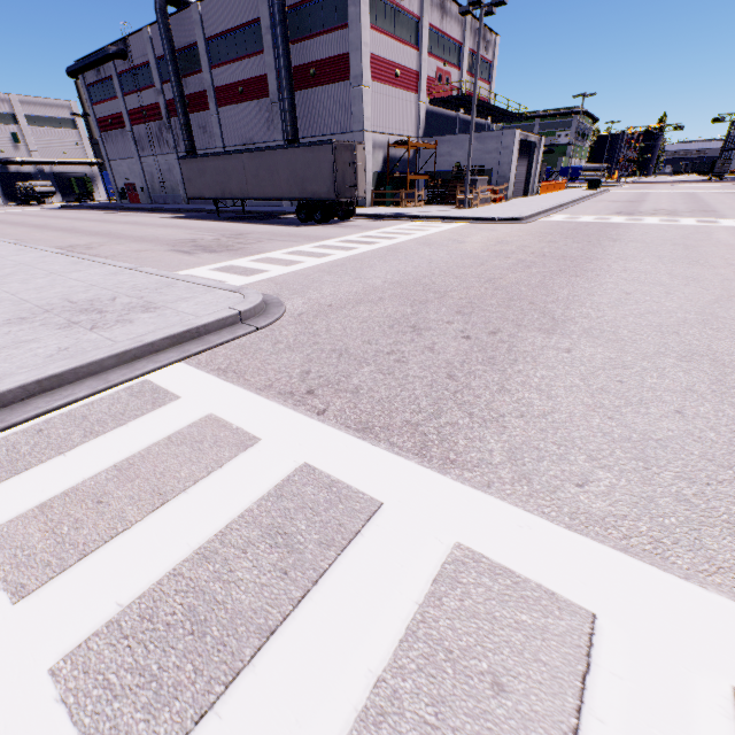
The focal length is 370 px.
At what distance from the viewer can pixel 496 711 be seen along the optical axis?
5.55 ft

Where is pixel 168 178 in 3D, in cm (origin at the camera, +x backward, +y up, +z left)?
(-4094, 2104, 2220)

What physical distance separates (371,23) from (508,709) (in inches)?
1284

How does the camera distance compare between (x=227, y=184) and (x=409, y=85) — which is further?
(x=409, y=85)

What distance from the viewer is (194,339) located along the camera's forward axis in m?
5.65

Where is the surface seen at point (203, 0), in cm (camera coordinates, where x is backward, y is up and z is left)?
(-2916, 2911, 1298)

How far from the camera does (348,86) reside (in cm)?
2508

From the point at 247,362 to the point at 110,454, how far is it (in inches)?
78.9

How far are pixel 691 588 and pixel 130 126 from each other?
5572 centimetres

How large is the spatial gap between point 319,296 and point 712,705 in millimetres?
7302

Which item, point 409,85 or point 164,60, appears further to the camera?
point 164,60

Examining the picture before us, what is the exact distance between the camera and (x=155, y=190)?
43.2 meters

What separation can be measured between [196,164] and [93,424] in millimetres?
28097

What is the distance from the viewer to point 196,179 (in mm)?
26500

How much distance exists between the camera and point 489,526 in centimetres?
258

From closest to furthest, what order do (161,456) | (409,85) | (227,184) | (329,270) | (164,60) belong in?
(161,456), (329,270), (227,184), (409,85), (164,60)

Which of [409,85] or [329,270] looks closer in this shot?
[329,270]

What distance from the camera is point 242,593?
2211mm

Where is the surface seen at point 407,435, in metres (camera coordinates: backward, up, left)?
(-3.52, -0.65, -0.38)

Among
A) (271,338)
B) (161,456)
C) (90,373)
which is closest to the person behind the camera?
(161,456)

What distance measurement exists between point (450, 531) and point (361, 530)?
2.05 feet

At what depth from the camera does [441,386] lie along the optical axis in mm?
4324

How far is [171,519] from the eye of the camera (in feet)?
8.90
